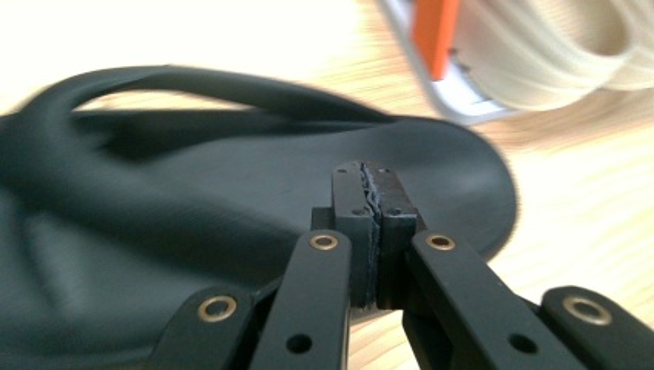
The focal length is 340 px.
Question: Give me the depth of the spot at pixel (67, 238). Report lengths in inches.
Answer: Depth: 4.4 in.

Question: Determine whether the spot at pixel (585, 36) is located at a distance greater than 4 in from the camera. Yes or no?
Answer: Yes.

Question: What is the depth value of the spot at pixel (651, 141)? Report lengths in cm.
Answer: The camera is 26.4 cm from the spot at pixel (651, 141).

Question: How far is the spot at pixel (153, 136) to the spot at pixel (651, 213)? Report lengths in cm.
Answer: Just about 32.3 cm.

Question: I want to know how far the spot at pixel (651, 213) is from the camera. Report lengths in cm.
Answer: It's roughly 23.4 cm from the lens.

